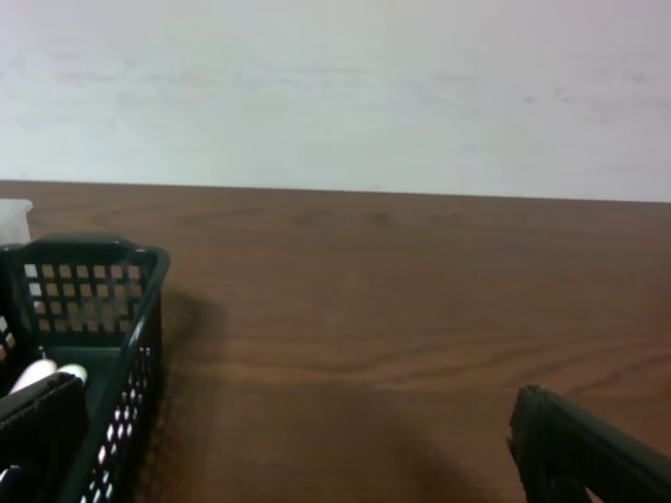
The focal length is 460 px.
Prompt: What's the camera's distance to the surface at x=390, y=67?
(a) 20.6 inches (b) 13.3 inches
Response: (a) 20.6 inches

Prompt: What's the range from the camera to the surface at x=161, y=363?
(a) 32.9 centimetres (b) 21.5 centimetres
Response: (a) 32.9 centimetres

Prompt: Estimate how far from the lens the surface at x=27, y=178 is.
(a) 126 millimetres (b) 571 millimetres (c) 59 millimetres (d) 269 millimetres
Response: (b) 571 millimetres

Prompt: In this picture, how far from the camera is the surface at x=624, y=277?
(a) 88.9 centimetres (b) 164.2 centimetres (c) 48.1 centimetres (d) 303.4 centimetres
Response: (c) 48.1 centimetres

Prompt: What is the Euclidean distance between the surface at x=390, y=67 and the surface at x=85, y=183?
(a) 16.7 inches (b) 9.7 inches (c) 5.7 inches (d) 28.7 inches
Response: (a) 16.7 inches

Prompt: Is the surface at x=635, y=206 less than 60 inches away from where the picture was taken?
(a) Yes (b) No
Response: (a) Yes

